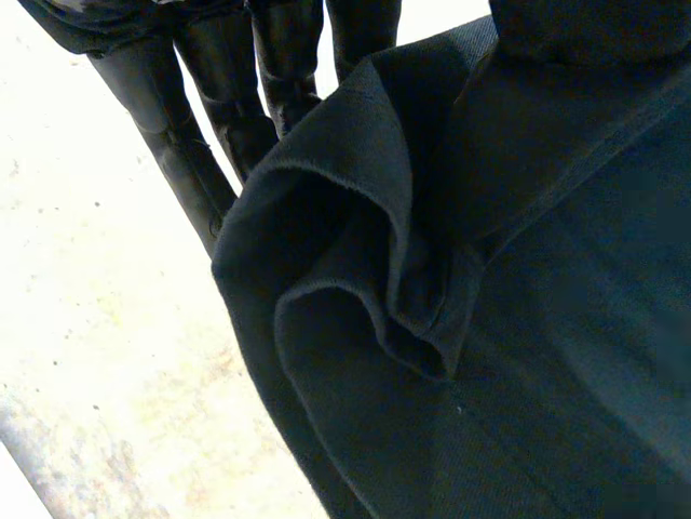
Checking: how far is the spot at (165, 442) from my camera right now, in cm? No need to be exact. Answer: 65 centimetres.
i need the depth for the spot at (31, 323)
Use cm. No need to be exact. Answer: 65 centimetres.
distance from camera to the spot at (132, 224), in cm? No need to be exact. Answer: 70 centimetres.
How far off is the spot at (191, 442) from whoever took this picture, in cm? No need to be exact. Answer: 65 centimetres.
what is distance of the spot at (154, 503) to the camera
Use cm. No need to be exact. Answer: 63 centimetres.
